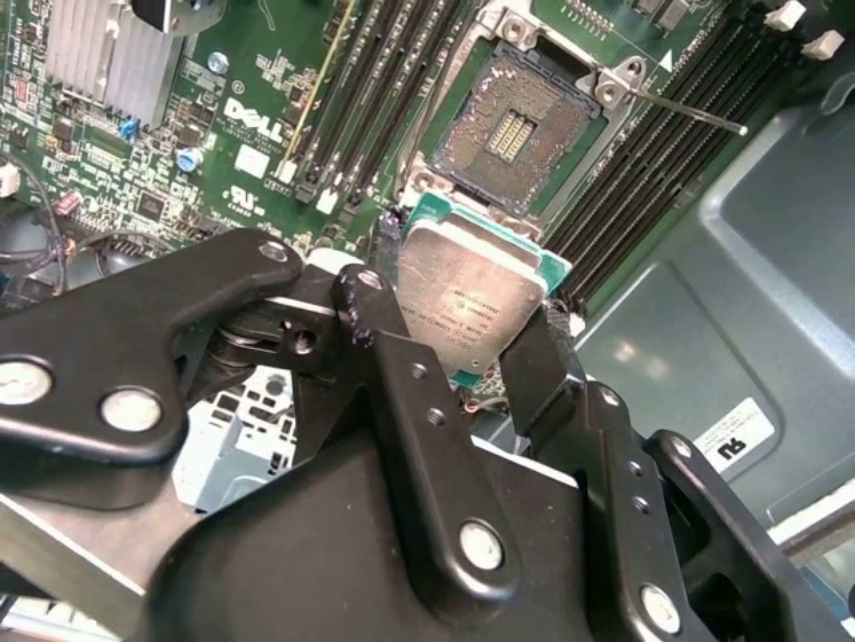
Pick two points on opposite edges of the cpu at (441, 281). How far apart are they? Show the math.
Physical size ≈ 4.2 cm
Edges: (398, 256), (522, 328)
Size in pixels = √((522 - 398)² + (328 - 256)²) = 143 px
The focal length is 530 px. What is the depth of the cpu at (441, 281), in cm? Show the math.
Distance = focal length × physical size / size in pixels = 530 × 4.2 / 143 = 15.6 cm
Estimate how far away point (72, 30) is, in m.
0.20
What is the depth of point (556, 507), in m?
0.08
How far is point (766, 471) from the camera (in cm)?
15.9
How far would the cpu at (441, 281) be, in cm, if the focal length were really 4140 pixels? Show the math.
Distance = focal length × physical size / size in pixels = 4140 × 4.2 / 143 = 121.6 cm
